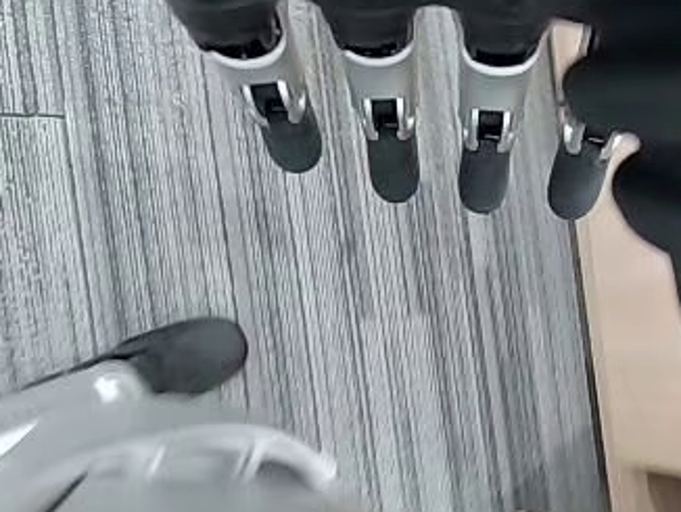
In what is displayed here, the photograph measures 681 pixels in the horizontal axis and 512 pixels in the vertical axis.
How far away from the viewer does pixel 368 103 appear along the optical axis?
16.1cm

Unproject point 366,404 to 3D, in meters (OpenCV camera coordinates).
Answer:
(0.025, 0.144, 0.625)

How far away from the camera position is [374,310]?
0.646 m

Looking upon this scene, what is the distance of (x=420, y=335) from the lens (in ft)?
2.152

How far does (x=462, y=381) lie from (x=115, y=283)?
1.101 feet

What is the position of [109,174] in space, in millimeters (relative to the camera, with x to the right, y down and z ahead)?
(-188, -63, 598)

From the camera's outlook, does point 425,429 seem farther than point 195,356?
Yes

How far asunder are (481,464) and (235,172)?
14.76 inches

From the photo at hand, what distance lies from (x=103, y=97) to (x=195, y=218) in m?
0.119

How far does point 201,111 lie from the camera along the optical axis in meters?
0.631

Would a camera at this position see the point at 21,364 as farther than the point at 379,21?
Yes

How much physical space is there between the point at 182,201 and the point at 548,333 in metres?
0.397

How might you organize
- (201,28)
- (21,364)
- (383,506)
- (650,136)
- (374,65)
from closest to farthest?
(650,136)
(201,28)
(374,65)
(21,364)
(383,506)

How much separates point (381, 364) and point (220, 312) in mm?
158

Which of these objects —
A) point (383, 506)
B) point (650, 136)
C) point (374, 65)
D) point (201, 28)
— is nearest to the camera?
point (650, 136)

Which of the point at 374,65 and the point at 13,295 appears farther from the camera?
the point at 13,295

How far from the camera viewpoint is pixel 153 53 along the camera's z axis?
62.9cm

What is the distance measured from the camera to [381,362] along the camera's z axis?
0.638 meters

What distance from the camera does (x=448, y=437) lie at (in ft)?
2.112

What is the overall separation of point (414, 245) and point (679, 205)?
2.014 feet

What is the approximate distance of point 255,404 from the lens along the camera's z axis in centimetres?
59.4

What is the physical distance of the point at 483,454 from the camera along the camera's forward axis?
653mm

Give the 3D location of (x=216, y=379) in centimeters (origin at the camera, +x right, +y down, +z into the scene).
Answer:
(-10.6, 10.8, 57.9)
